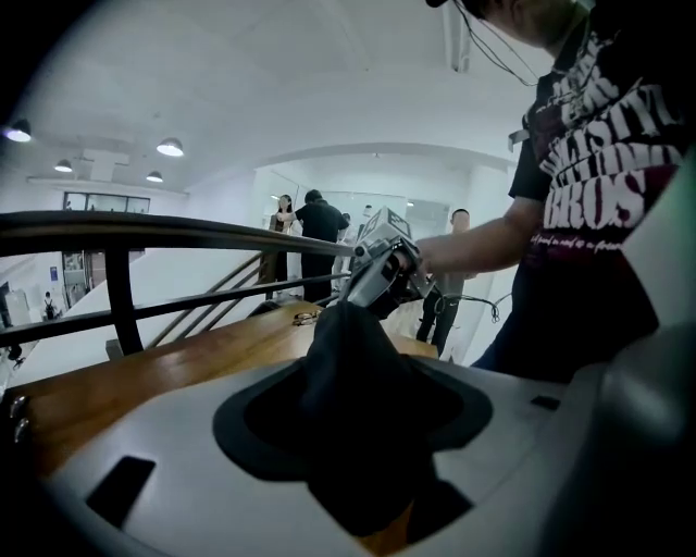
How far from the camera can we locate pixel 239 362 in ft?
0.941

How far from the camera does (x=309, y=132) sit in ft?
5.708

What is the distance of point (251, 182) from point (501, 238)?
3.617 m

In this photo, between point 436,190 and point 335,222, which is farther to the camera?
point 436,190

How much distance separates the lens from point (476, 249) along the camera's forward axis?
24.0 cm

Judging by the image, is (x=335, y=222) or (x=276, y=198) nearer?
(x=335, y=222)

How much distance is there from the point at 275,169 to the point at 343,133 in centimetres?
209.0

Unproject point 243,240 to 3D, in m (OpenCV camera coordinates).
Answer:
(-0.341, -0.114, 0.461)

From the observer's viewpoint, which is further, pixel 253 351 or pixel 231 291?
pixel 231 291

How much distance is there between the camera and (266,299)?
237.7 centimetres

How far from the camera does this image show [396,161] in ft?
10.020

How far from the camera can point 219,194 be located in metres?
2.902

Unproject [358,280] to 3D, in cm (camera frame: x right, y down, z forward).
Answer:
(1.1, 0.5, 24.1)

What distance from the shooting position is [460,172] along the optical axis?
2.632 meters

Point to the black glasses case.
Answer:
[355,401]

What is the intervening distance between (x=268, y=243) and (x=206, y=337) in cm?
36.9

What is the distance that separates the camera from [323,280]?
3.486 ft

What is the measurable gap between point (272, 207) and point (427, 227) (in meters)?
3.425
